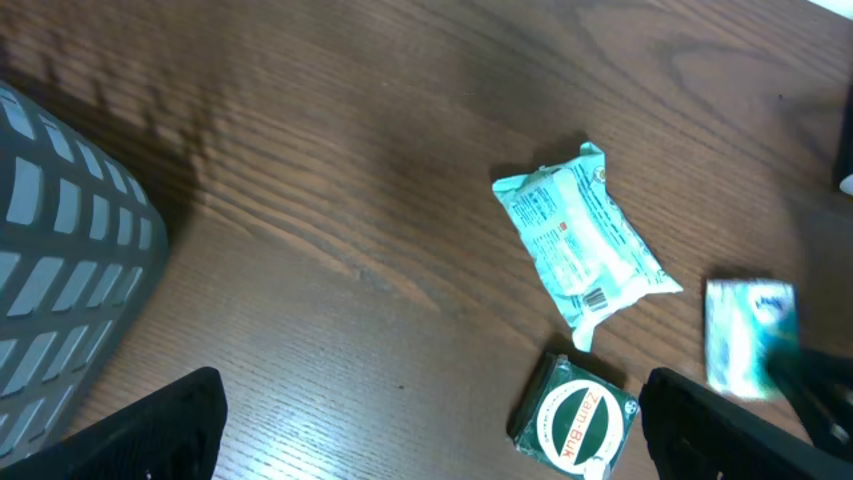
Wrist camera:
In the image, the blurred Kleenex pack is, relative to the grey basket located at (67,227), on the right.
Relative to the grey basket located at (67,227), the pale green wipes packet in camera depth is farther.
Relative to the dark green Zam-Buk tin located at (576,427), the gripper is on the left.
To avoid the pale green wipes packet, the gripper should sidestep left.
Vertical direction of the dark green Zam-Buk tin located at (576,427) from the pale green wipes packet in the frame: down
